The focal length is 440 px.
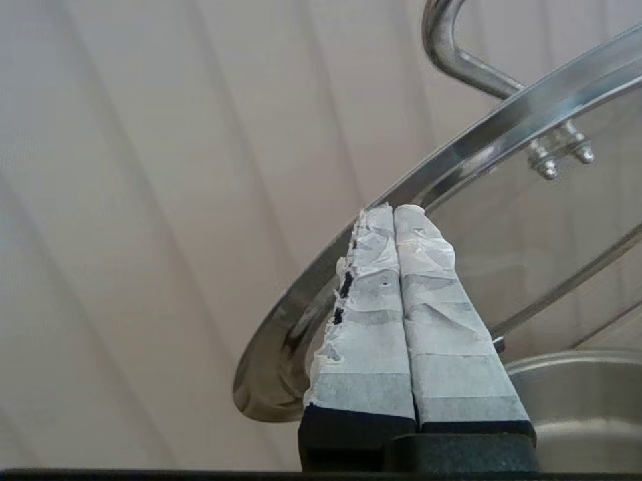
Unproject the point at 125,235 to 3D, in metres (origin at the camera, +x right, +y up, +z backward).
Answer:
(-0.134, 0.003, -0.311)

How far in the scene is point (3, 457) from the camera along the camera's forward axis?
1.041 ft

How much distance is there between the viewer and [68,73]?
27.9 cm

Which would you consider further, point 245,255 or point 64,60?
point 245,255

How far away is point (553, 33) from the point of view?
37.9cm

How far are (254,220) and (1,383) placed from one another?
0.659 feet

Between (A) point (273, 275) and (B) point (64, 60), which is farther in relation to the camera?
(A) point (273, 275)

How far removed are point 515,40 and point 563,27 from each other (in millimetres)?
55

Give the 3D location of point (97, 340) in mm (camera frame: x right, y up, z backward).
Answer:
(-158, -71, -321)

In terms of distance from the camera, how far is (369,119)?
348 mm

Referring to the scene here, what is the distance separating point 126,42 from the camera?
0.28 m

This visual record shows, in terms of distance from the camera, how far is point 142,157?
0.30 metres

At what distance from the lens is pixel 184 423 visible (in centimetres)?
35.8

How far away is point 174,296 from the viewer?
33.2cm

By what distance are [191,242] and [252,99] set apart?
0.11 m

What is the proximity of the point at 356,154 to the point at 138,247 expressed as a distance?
178 mm

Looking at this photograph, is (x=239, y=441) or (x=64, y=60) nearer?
(x=64, y=60)

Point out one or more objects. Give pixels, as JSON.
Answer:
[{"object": "lid", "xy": [596, 200]}]
